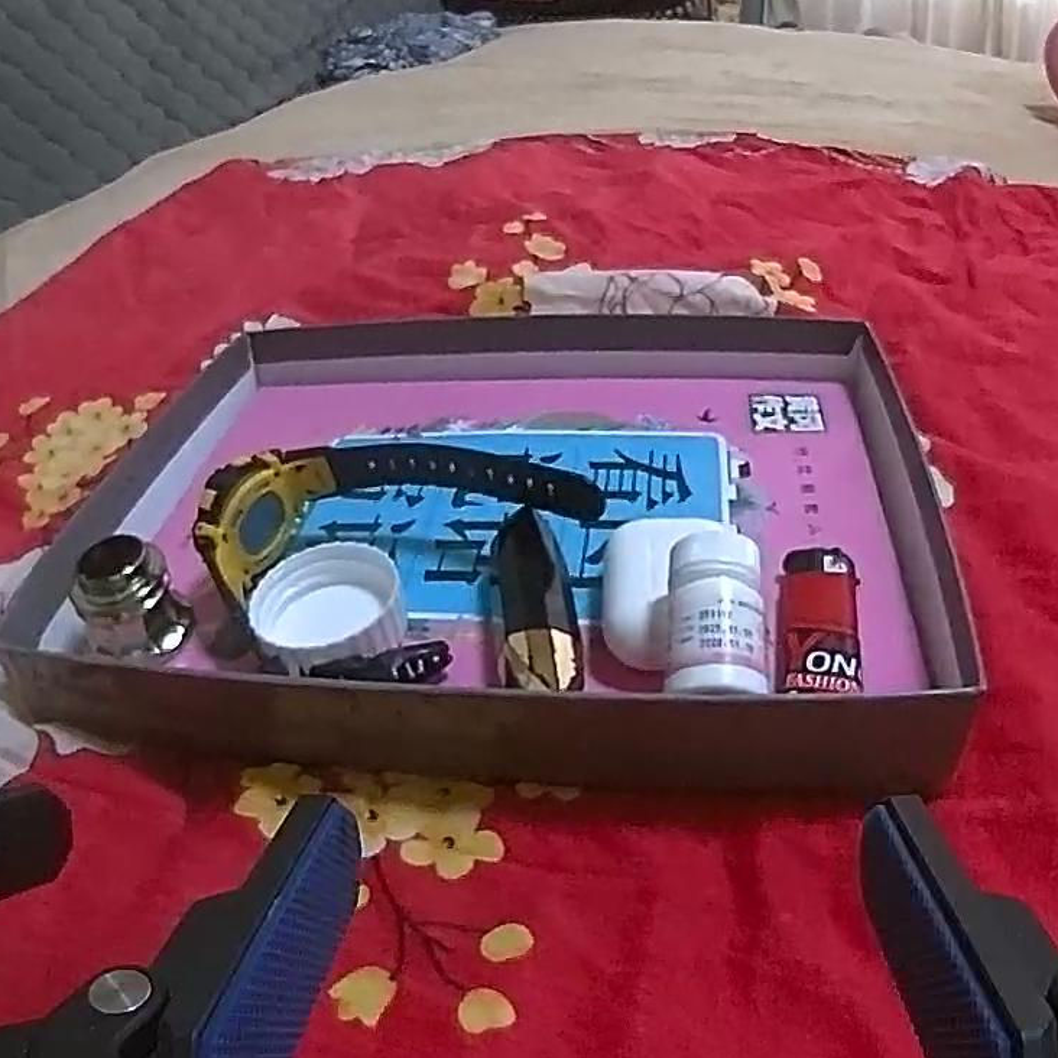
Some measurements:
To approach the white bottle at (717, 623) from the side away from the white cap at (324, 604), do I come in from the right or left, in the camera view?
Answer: Right.
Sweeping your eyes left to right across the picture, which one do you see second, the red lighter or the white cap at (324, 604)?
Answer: The red lighter.
